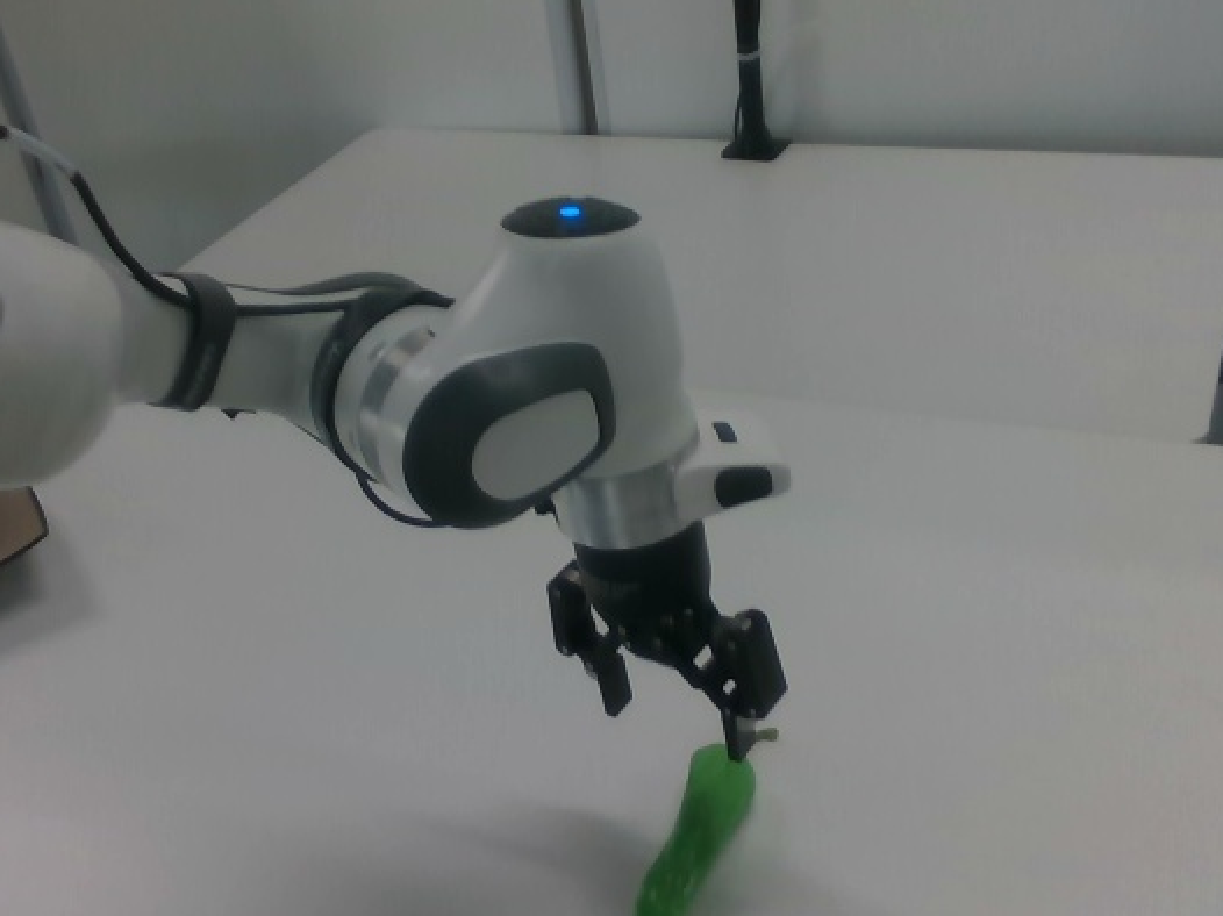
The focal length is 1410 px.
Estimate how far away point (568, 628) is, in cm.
86.4
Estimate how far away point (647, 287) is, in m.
0.687
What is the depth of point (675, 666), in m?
0.810
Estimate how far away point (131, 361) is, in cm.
63.8
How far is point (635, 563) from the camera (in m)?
0.760
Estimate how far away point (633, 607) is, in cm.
77.6
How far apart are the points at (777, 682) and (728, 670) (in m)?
0.033
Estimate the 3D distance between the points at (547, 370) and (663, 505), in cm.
12.0
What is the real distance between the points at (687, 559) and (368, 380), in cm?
21.0
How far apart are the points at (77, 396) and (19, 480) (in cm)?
4.1
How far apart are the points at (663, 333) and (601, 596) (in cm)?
16.5
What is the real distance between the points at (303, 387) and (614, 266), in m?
0.174
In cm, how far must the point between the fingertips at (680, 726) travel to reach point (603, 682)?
5.4
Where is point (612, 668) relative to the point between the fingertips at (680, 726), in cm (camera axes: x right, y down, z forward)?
-4.1, -3.4, 0.9
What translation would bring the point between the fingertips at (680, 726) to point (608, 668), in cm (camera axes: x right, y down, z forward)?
-4.4, -3.5, 0.5
